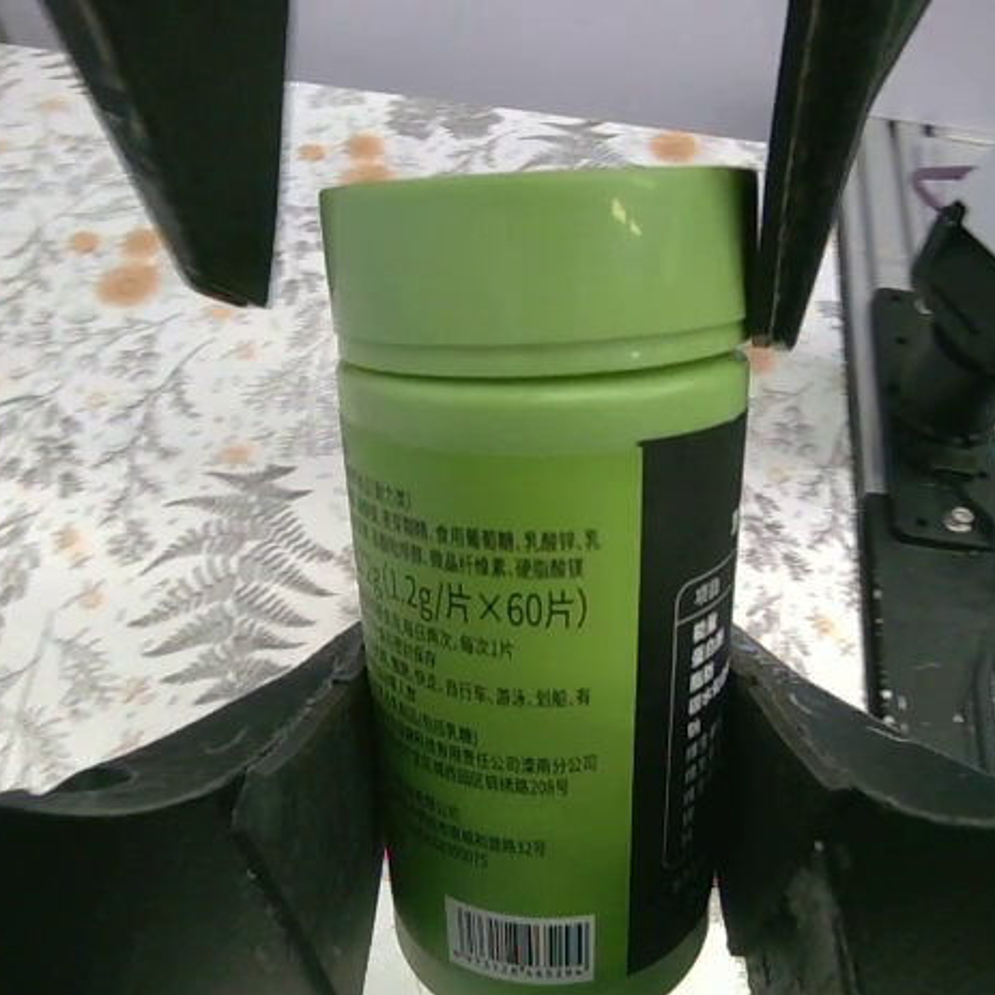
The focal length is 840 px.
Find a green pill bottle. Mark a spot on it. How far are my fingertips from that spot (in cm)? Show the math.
Where the fingertips would meet: pixel (548, 632), depth ~ 14.9 cm
Green pill bottle: pixel (538, 516), depth ~ 8.6 cm
Forward = object depth - fingertip depth = 8.6 - 14.9 = -6.3 cm
Right of the fingertips ~ 0.0 cm
Down from the fingertips ~ -2.0 cm
Total distance = sqrt(forward**2 + right**2 + down**2) = sqrt((-6.3)**2 + 0.0**2 + (-2.0)**2) = 6.6 cm
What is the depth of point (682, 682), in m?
0.099
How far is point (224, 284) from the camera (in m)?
0.108
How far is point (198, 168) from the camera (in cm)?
10.0
